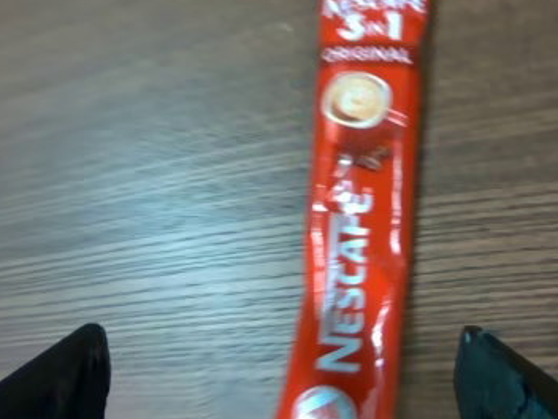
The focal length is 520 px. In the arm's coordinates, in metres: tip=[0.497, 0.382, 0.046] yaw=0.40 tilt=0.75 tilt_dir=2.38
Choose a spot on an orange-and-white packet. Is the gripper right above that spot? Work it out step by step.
Orange-and-white packet: pixel (338, 400)
Spot straight below the gripper: (338, 333)
Error right in the picture ~ 0.000 m
Error up in the picture ~ -0.016 m
Picture right, in the arm's axes = (cos(yaw), sin(yaw)) = (cos(0.40), sin(0.40)) = (0.921, 0.389)
Picture up, in the arm's axes = (-sin(yaw), cos(yaw)) = (-0.389, 0.921)
Move = error right * picture right + error up * picture up = 0.000 * (0.921, 0.389) + (-0.016) * (-0.389, 0.921) = (0.006, -0.015) m
New position = tip + move = (0.497, 0.382) + (0.006, -0.015) = (0.503, 0.367) m
Distance to move = sqrt(0.006**2 + (-0.015)**2) = 0.016 m
Lined up (within 0.02 m)? 0.016 < 0.02, so yes
